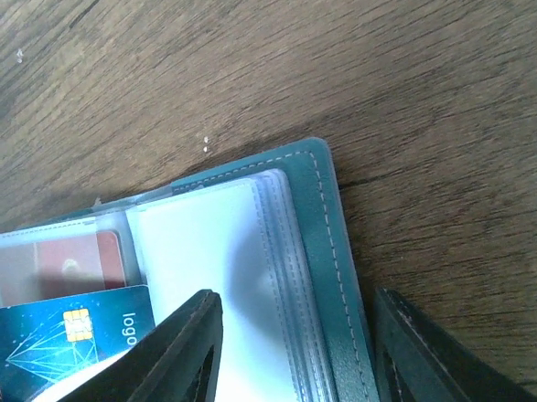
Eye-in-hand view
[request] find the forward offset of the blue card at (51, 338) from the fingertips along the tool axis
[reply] 1.4 cm
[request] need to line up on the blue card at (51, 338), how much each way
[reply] 8.4 cm left, 2.8 cm down
